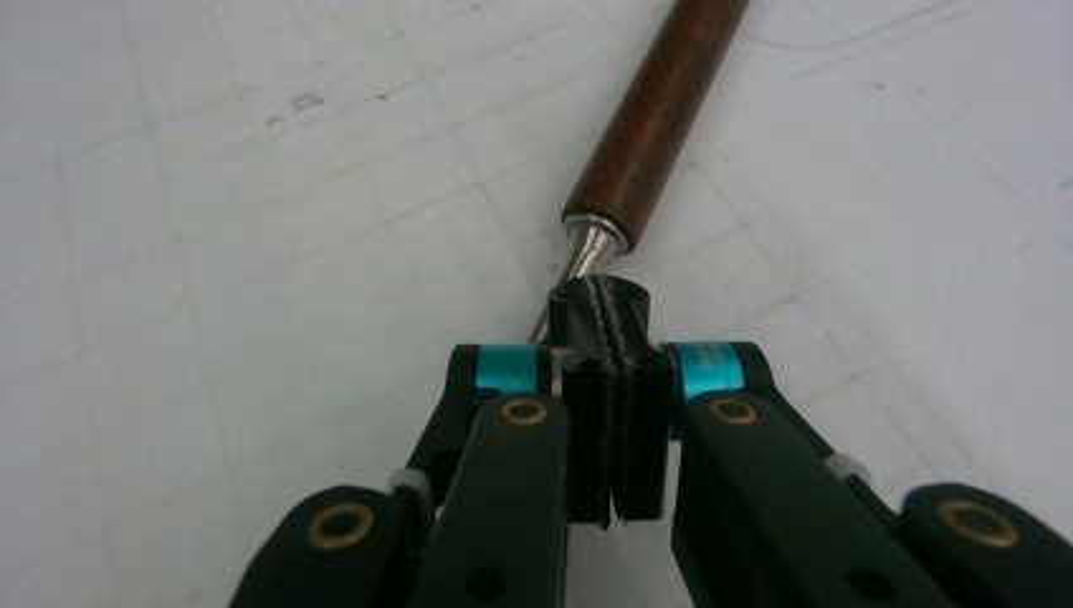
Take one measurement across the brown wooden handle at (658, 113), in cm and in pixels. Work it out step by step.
Real size ≈ 1.4 cm
Opposite edges: (625, 97), (689, 128)
Size in the image = √((689 - 625)² + (128 - 97)²) = 71 px
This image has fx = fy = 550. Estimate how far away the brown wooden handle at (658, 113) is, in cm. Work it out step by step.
Depth = focal length × real size / size in the image = 550 × 1.4 / 71 = 10.8 cm
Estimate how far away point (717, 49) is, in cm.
12.4
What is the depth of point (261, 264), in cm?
12.5
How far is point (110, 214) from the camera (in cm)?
13.4
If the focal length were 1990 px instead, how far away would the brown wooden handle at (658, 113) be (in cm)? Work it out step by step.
Depth = focal length × real size / size in the image = 1990 × 1.4 / 71 = 39.2 cm
